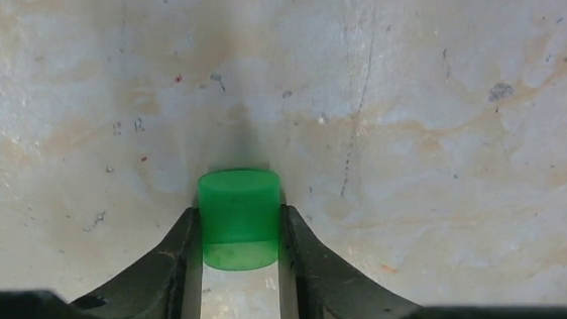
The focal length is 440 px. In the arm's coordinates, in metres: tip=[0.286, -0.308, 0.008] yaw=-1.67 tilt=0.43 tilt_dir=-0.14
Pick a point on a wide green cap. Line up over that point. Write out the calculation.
Wide green cap: at (238, 191)
Where the gripper would land: (241, 217)
Gap right in the image ≈ -0.002 m
Gap up in the image ≈ 0.016 m
Image right, in the arm's axes = (cos(yaw), sin(yaw)) = (cos(-1.67), sin(-1.67)) = (-0.099, -0.995)
Image up, in the arm's axes = (-sin(yaw), cos(yaw)) = (0.995, -0.099)
Move = gap right × image right + gap up × image up = -0.002 × (-0.099, -0.995) + 0.016 × (0.995, -0.099) = (0.016, 0.000) m
Target = tip + move = (0.286, -0.308) + (0.016, 0.000) = (0.302, -0.308) m
Length of the move = √(0.016² + 0.000²) = 0.016 m
Lined up already (within 0.02 m)? 0.016 < 0.02, so yes
